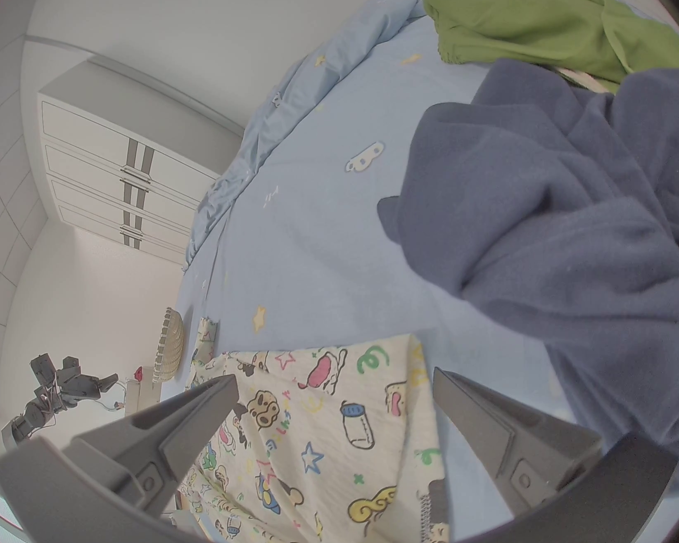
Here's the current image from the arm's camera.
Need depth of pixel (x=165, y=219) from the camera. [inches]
Roughly 56.6in.
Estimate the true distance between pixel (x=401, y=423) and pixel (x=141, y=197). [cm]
Somewhere around 197.2cm.
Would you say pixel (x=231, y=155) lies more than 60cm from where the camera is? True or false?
True.
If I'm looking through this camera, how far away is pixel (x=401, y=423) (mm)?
It's 107mm away.
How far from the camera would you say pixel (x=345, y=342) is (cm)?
15.9cm or so.
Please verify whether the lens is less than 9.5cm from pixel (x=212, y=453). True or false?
False.
